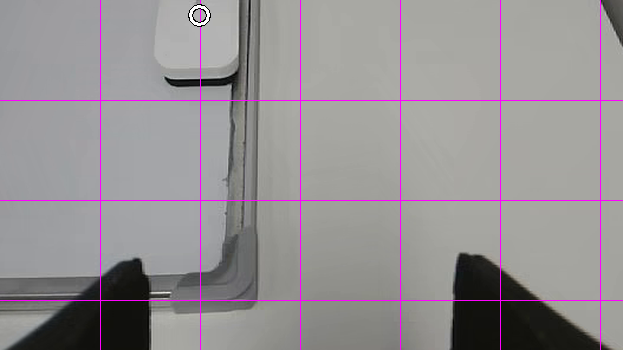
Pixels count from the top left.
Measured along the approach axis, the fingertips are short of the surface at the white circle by 36.3 centimetres.
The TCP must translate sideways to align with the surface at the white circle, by 7.1 centimetres left.
